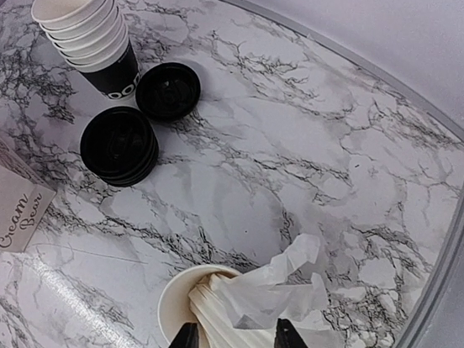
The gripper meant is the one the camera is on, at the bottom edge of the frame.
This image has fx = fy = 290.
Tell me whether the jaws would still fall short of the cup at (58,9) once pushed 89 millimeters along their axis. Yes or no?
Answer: Yes
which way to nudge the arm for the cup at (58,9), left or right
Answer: Left
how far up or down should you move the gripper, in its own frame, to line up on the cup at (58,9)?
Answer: Up 157 millimeters
